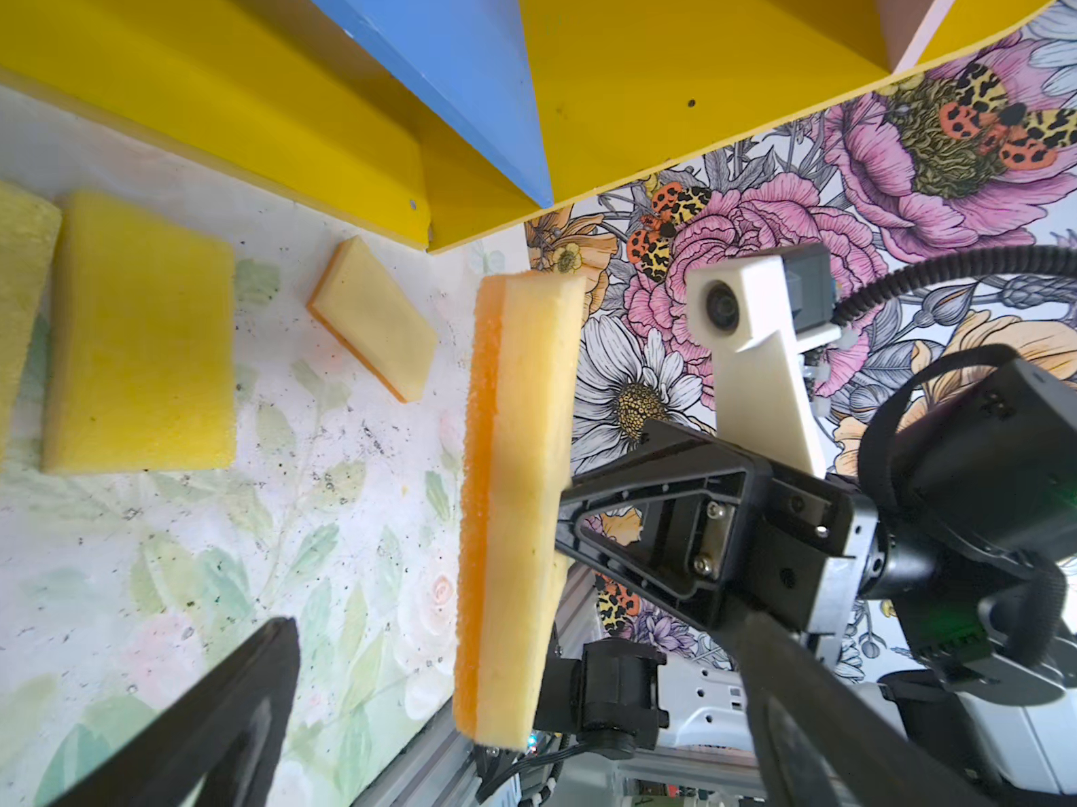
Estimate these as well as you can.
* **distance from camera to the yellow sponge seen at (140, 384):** 20.8 centimetres
